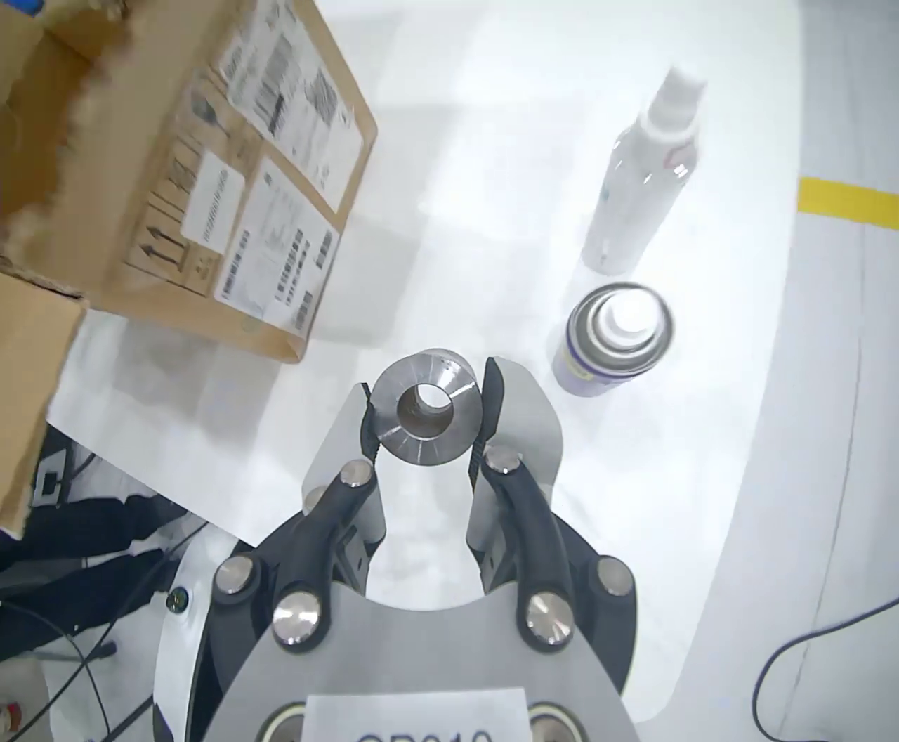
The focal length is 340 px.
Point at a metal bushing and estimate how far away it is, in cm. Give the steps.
Location: (449, 384)
Opposite edges: (423, 351), (429, 466)
Size in the image = √((429 − 423)² + (466 − 351)²) = 115 px
Real size ≈ 3.8 cm
Depth = focal length × real size ÷ size in the image = 340 × 3.8 ÷ 115 = 11.2 cm
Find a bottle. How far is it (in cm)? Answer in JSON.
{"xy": [641, 189], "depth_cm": 15.4}
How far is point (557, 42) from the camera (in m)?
0.275
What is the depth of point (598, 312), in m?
0.148
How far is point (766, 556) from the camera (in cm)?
64.3
